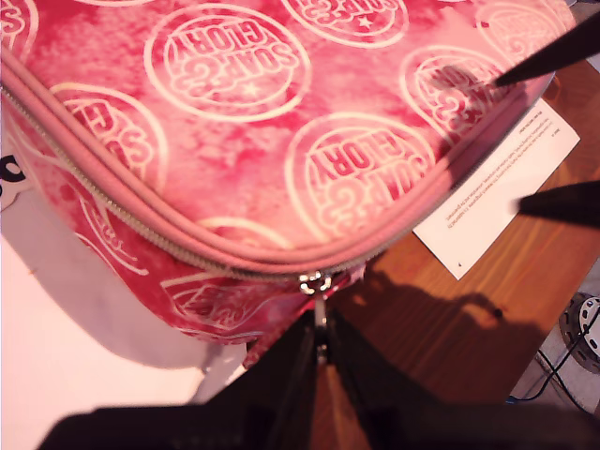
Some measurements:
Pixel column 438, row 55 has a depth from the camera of 17.4 centimeters.
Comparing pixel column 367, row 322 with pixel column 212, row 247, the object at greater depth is pixel column 367, row 322.
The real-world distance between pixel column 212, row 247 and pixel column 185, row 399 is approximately 11.4 centimeters.
